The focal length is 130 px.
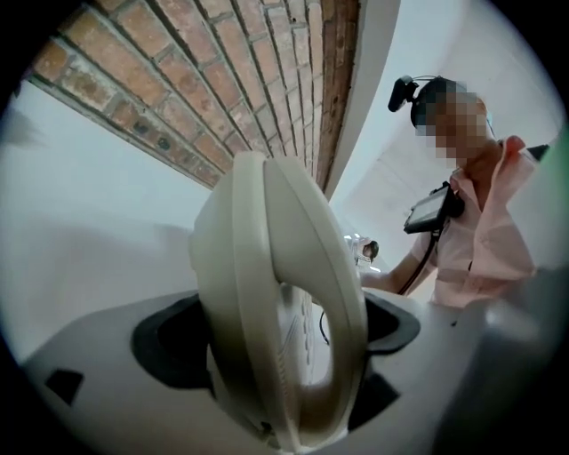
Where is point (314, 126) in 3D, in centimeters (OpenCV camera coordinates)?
(12.8, -43.0, 49.6)

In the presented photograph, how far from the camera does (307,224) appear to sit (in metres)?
0.061

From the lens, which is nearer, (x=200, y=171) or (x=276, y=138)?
(x=200, y=171)

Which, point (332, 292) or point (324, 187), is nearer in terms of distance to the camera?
point (332, 292)

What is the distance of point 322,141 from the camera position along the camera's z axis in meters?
0.641

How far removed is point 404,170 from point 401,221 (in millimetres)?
1282

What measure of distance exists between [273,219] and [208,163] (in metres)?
0.367

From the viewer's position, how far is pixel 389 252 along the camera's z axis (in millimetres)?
3133

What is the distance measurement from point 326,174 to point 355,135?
572 millimetres

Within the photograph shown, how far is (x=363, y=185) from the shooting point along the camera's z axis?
2.737m

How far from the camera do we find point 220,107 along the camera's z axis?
0.221 metres

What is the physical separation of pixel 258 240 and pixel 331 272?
36mm

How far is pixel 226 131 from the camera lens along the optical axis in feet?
0.930

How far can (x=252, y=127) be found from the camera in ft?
1.064

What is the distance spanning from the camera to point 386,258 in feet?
10.829

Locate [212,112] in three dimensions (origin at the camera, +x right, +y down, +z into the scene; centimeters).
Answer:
(-15.8, -24.8, 21.9)

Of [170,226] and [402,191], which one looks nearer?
[170,226]
